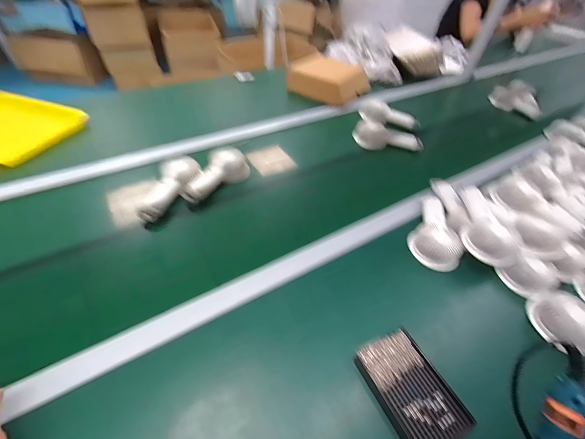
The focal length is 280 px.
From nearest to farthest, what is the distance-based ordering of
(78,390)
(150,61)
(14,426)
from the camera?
(14,426)
(78,390)
(150,61)

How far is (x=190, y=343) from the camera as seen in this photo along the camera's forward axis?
483mm

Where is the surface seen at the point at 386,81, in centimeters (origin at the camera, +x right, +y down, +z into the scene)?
(34.3, -50.5, 103.1)

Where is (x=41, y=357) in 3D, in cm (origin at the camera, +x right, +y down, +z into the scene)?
(-64.6, 35.5, 72.8)

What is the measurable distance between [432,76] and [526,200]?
759 mm

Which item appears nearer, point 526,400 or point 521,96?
point 526,400

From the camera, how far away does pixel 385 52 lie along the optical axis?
3.390ft

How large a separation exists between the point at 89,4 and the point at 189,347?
93.39 inches

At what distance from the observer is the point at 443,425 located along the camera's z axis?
349 mm

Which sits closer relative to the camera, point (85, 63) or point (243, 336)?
point (243, 336)

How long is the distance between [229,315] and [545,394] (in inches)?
16.94

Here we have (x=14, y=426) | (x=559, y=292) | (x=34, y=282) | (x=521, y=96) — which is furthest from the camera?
(x=521, y=96)

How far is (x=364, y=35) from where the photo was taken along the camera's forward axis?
1.05m

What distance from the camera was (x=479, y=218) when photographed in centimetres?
52.6

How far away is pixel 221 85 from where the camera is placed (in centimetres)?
174.7

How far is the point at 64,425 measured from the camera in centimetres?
35.4

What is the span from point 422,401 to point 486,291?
0.794 feet

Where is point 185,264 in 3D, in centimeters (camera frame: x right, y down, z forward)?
(-22.9, 9.6, 60.7)

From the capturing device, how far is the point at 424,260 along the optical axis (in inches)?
20.74

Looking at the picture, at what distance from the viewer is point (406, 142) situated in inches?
30.54

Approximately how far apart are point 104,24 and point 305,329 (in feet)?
8.02

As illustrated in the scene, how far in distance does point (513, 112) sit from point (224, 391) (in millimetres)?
1161

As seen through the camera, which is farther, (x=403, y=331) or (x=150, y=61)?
(x=150, y=61)
